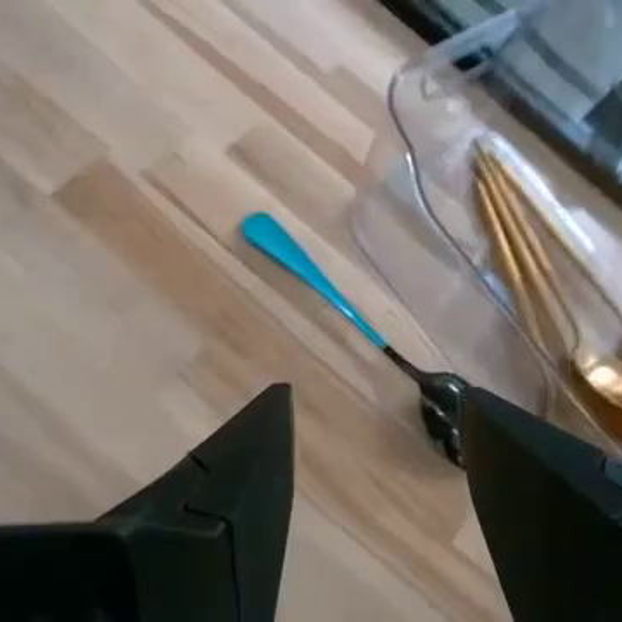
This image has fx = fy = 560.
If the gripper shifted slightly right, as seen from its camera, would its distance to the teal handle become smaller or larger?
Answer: larger
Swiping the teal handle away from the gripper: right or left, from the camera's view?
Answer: left
